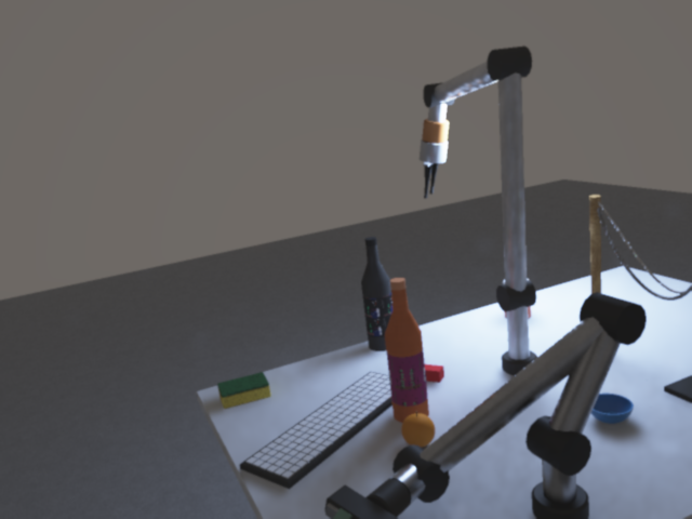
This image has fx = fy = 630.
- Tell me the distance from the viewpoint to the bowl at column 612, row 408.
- 125 cm
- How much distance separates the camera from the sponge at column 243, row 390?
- 146 cm
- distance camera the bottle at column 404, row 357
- 126 cm
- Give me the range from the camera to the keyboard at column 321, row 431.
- 128 cm
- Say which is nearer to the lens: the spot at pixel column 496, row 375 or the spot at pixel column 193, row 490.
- The spot at pixel column 496, row 375
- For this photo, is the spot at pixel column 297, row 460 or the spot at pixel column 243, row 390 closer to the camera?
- The spot at pixel column 297, row 460
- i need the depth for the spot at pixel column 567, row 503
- 95 cm
